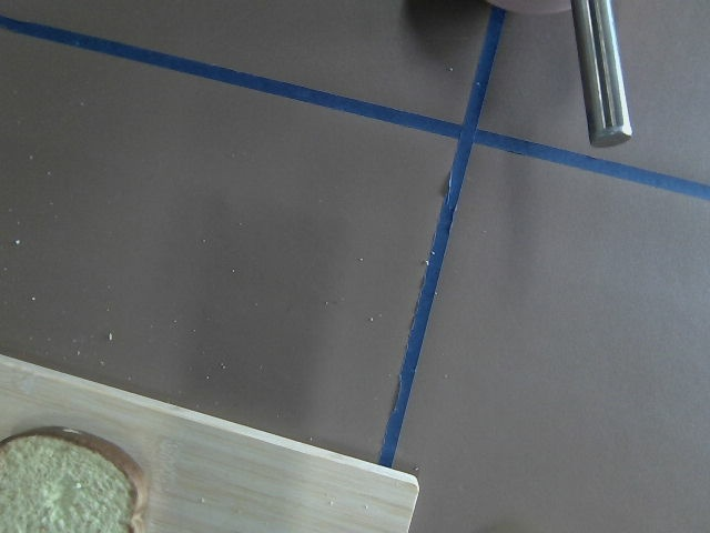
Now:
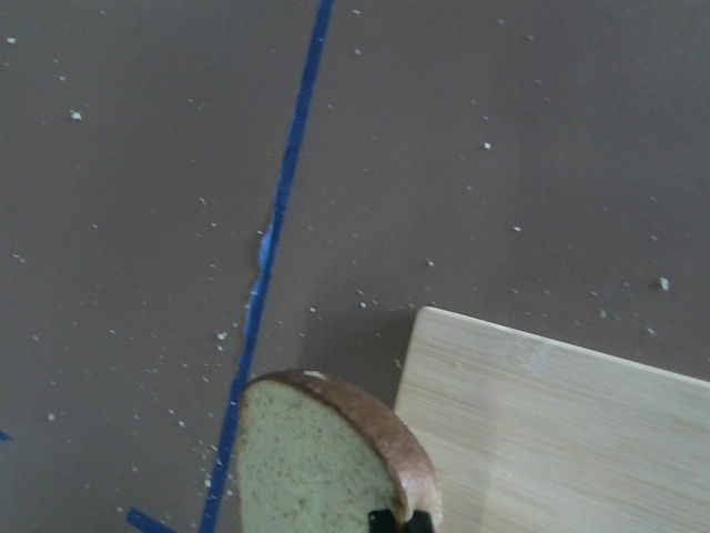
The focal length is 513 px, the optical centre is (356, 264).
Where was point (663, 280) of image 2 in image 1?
[110, 334]
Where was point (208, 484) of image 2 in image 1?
out of view
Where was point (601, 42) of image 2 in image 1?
[88, 183]
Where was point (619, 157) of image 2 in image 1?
[93, 258]
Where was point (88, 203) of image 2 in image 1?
out of view
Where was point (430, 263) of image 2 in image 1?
out of view
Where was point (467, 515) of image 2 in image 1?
out of view
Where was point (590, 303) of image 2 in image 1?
[72, 346]
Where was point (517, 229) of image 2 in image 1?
[33, 297]
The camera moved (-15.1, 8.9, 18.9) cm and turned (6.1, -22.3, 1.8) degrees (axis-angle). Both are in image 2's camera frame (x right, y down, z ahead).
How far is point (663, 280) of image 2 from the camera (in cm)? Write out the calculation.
In image 1: (110, 334)
Lens distortion: small
Corrected for the turn = (110, 334) rotated by (-6.1, 22.3, -1.8) degrees = (327, 386)
Shift in x = 327 - 663 = -336 px
Pixels from centre = 327 - 356 = -29 px
Depth = (focal length * move right - pixels from centre * move ahead) / shift = (513 * (-15.1) - (-29) * 18.9) / (-336) = (-7746.3 - (-548.1)) / (-336) = -7198.2 / (-336) = 21.4 cm
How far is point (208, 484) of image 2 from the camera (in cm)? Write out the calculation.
In image 1: out of view, so can't triangulate
Estimated depth: about 29.5 cm
